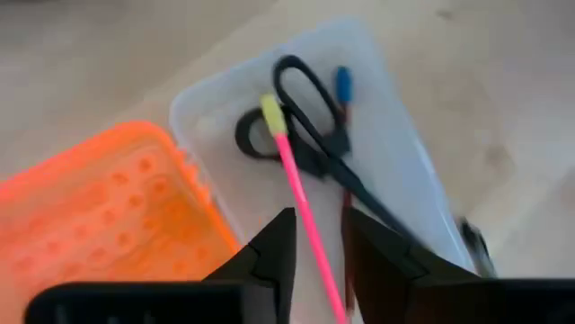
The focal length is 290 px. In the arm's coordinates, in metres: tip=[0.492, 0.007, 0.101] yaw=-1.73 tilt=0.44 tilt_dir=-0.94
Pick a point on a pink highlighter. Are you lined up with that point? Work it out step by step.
Pink highlighter: at (270, 107)
Spot straight below the gripper: (260, 188)
Error right in the image ≈ 0.003 m
Error up in the image ≈ 0.053 m
Image right, in the arm's axes = (cos(yaw), sin(yaw)) = (cos(-1.73), sin(-1.73)) = (-0.159, -0.987)
Image up, in the arm's axes = (-sin(yaw), cos(yaw)) = (0.987, -0.159)
Move = error right * image right + error up * image up = 0.003 * (-0.159, -0.987) + 0.053 * (0.987, -0.159) = (0.052, -0.011) m
New position = tip + move = (0.492, 0.007) + (0.052, -0.011) = (0.544, -0.004) m
Length of the move = sqrt(0.052^2 + (-0.011)^2) = 0.053 m
Lined up (within 0.02 m)? 0.053 >= 0.02, so no
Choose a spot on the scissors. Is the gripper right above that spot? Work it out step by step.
Scissors: at (320, 162)
Spot straight below the gripper: (260, 188)
Error right in the image ≈ 0.039 m
Error up in the image ≈ 0.017 m
Image right, in the arm's axes = (cos(yaw), sin(yaw)) = (cos(-1.73), sin(-1.73)) = (-0.159, -0.987)
Image up, in the arm's axes = (-sin(yaw), cos(yaw)) = (0.987, -0.159)
Move = error right * image right + error up * image up = 0.039 * (-0.159, -0.987) + 0.017 * (0.987, -0.159) = (0.011, -0.041) m
New position = tip + move = (0.492, 0.007) + (0.011, -0.041) = (0.503, -0.034) m
Length of the move = sqrt(0.011^2 + (-0.041)^2) = 0.042 m
Lined up (within 0.02 m)? 0.042 >= 0.02, so no
